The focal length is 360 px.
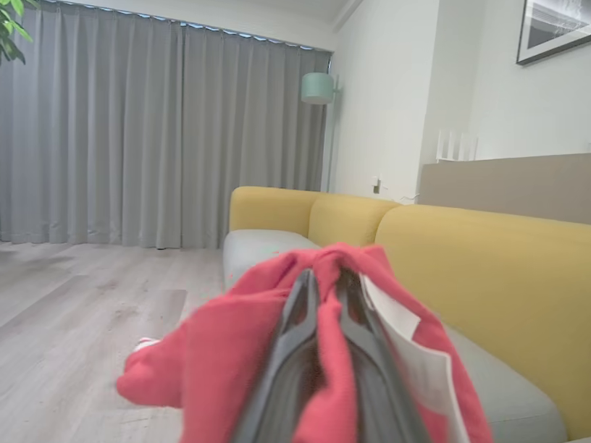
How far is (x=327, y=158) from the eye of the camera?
3.512 meters

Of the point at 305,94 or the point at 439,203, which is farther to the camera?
the point at 305,94

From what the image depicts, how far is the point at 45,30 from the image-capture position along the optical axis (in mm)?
3089

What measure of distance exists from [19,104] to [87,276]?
1778mm

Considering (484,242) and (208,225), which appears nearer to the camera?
(484,242)

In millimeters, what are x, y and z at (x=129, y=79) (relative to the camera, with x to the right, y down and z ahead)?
(-1418, -1217, 3244)

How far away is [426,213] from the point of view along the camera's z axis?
132.0 centimetres

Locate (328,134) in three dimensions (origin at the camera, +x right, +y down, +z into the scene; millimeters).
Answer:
(329, -844, 3512)

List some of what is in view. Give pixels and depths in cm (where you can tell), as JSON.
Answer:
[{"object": "red garment", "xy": [326, 409]}, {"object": "yellow backrest", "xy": [549, 301], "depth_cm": 71.6}]

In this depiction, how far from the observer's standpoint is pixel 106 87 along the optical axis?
3220 millimetres

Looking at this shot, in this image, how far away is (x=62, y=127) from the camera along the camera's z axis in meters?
3.176

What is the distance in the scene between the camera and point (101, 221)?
10.828 feet

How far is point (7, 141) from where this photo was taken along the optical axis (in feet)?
10.083

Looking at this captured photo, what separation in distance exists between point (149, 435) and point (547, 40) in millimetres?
2012

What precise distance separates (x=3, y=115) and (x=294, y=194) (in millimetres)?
2460

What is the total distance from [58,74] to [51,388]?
2921mm

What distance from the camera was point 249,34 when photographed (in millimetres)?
3360

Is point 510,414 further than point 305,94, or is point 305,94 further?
point 305,94
